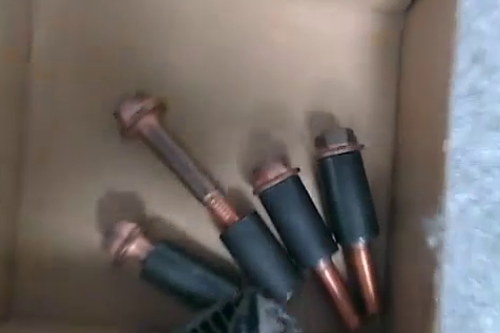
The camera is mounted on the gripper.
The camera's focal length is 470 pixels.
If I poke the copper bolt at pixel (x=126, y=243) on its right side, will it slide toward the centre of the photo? no
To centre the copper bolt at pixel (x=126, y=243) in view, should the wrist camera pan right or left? left
